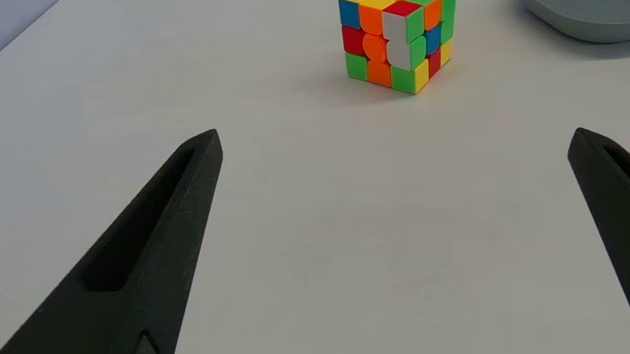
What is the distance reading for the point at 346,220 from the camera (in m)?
0.231

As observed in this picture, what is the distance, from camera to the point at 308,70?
1.141 feet

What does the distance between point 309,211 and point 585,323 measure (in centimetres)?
13.5

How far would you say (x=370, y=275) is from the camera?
0.205 m

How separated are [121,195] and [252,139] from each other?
0.263ft

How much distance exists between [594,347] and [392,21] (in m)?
0.203

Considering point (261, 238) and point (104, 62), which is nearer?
point (261, 238)

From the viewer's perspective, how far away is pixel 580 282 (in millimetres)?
184

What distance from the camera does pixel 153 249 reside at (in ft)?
0.274

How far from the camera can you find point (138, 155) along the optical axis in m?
0.299

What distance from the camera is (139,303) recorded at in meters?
0.076

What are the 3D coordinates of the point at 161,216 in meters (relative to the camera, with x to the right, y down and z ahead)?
(-0.031, 0.008, 0.098)

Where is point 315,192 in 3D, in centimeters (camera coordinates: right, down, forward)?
(0.1, 0.8, 25.0)

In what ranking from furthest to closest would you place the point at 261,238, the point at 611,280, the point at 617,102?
the point at 617,102
the point at 261,238
the point at 611,280

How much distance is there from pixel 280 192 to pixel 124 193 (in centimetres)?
9.1

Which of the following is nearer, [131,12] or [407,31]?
[407,31]

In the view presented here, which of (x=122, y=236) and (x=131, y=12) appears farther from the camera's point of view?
(x=131, y=12)

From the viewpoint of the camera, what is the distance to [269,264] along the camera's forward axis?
22.0cm

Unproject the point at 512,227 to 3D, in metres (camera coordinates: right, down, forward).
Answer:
(0.093, 0.024, 0.211)

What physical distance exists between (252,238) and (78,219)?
10.1 cm

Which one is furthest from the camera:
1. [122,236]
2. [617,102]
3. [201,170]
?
[617,102]

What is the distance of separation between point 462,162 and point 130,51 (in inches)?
12.13

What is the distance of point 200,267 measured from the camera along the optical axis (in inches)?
8.86
